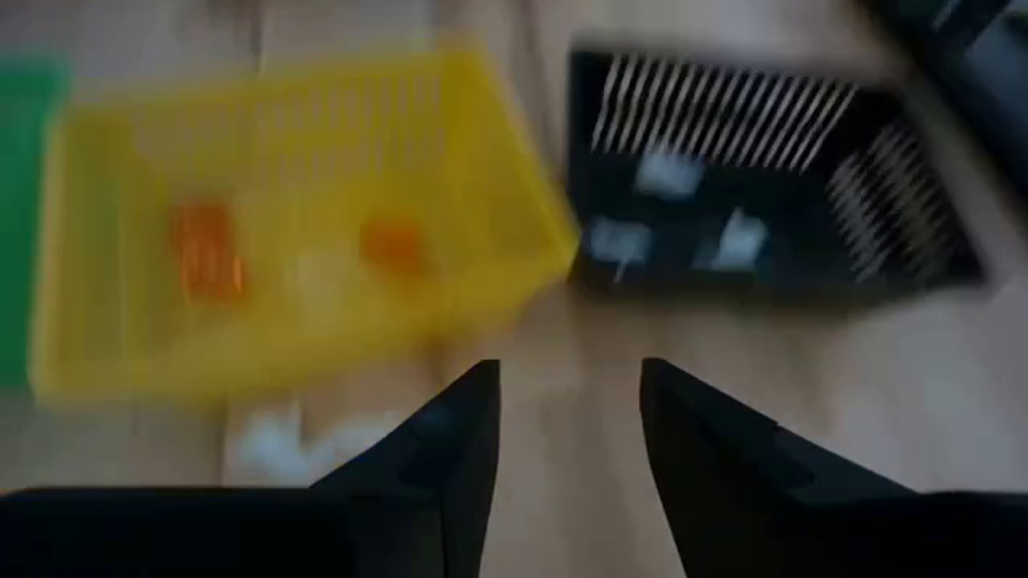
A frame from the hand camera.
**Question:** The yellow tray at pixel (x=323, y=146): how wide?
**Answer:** Around 15.3 centimetres, I'd say.

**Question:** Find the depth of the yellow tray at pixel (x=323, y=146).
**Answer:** Looks like 22.3 centimetres.

